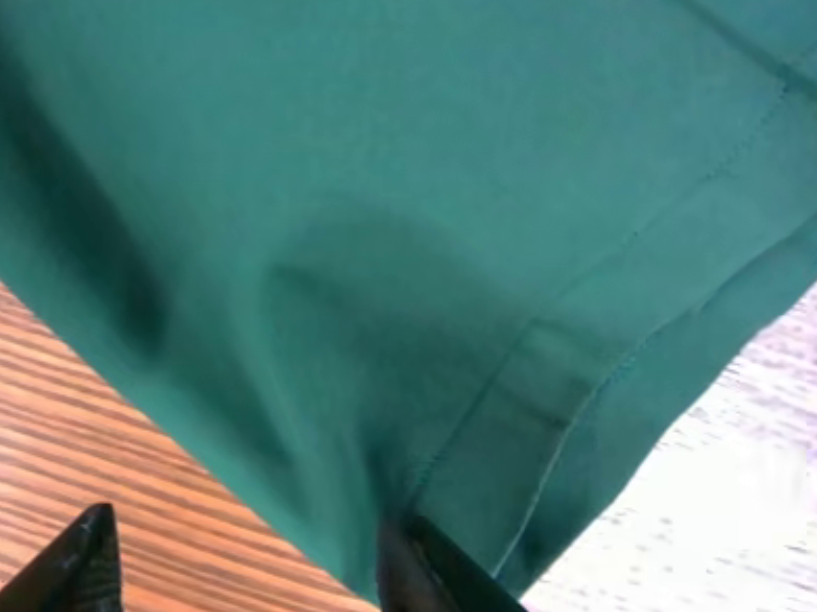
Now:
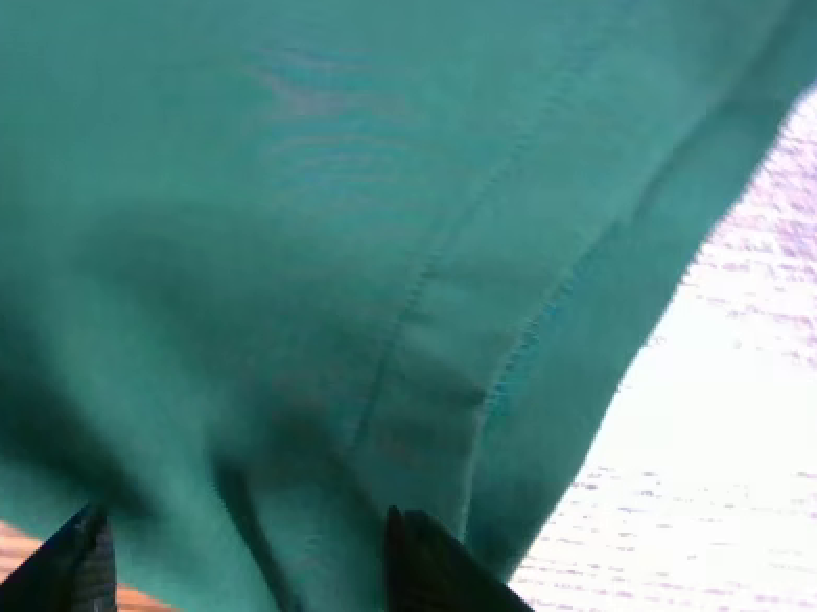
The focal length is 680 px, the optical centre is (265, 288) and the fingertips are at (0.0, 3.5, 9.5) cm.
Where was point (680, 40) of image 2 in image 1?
[763, 186]
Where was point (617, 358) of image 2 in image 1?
[663, 416]
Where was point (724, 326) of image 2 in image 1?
[753, 410]
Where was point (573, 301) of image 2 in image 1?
[640, 365]
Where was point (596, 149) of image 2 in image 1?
[681, 253]
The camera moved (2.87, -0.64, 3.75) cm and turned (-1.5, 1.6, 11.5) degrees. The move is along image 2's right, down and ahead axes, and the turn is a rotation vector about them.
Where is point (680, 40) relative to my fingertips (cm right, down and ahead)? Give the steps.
In image 1: (763, 186)
Lens distortion: small
With the camera's turn undone = (763, 186) rotated by (1.5, -1.6, -11.5) degrees = (706, 76)
Disparity in y = 76 - 40 = 36 px
Pixels from centre = 76 - 288 = -212 px
Depth = (focal length × move down - pixels from centre × move ahead) / disparity = (680 × (-0.64) - (-212) × 3.75) / 36 = (-435.2 - (-795)) / 36 = 359.8 / 36 = 10.0 cm
Right of the camera = (x - centre x) × depth / focal length = (680 - 265) × 10.0 / 680 = 6.1 cm
Down from the camera = (y - centre y) × depth / focal length = (40 - 288) × 10.0 / 680 = -3.6 cm
From the fingertips = (right, down, depth) - fingertips = (6.1, -3.6, 10.0) - (0.0, 3.5, 9.5) = (6.1, -7.1, 0.5) cm
Is that point where the fingertips would close? no
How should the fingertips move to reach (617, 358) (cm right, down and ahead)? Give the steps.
In image 1: (663, 416)
Lens distortion: small
With the camera's turn undone = (663, 416) rotated by (1.5, -1.6, -11.5) degrees = (652, 318)
Disparity in y = 318 - 358 = -40 px
Pixels from centre = 318 - 288 = 30 px
Depth = (focal length × move down - pixels from centre × move ahead) / disparity = (680 × (-0.64) - 30 × 3.75) / (-40) = (-435.2 - 112.5) / (-40) = -547.7 / (-40) = 13.7 cm
Right of the camera = (x - centre x) × depth / focal length = (617 - 265) × 13.7 / 680 = 7.1 cm
Down from the camera = (y - centre y) × depth / focal length = (358 - 288) × 13.7 / 680 = 1.4 cm
From the fingertips = (right, down, depth) - fingertips = (7.1, 1.4, 13.7) - (0.0, 3.5, 9.5) = (7.1, -2.1, 4.2) cm
Is that point where the fingertips would close? no
